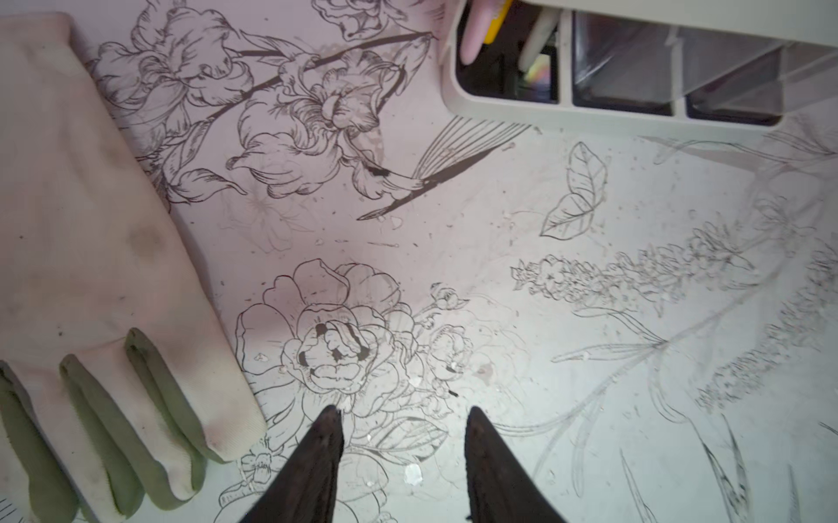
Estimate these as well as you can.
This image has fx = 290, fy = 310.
the cream glove at [135, 405] distance to camera (millimeters) = 149
